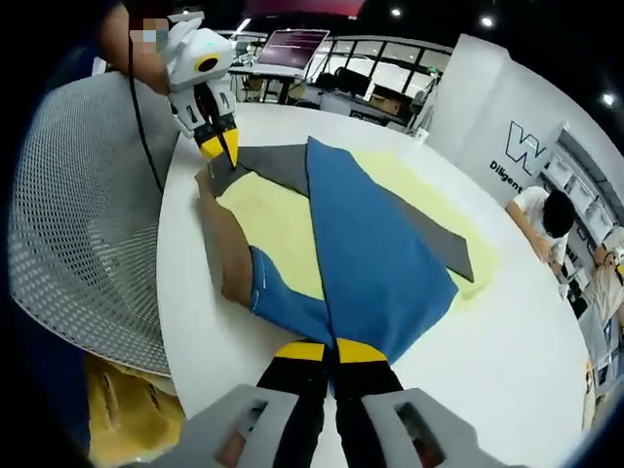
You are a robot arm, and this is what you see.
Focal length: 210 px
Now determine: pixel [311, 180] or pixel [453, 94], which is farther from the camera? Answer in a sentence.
Between pixel [311, 180] and pixel [453, 94], the more distant from the lens is pixel [453, 94].
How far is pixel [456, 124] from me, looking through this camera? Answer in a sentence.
The picture puts pixel [456, 124] at a depth of 182 centimetres.
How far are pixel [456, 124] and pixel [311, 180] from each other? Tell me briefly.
Straight-line distance, pixel [456, 124] to pixel [311, 180]: 267 centimetres.
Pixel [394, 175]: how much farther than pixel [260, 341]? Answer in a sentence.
The range offset of pixel [394, 175] beyond pixel [260, 341] is 26 centimetres.
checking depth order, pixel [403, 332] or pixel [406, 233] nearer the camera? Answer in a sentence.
For pixel [403, 332] versus pixel [406, 233], closer to the camera is pixel [403, 332].
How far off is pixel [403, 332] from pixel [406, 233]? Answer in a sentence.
Pixel [406, 233] and pixel [403, 332] sit about 13 centimetres from each other.
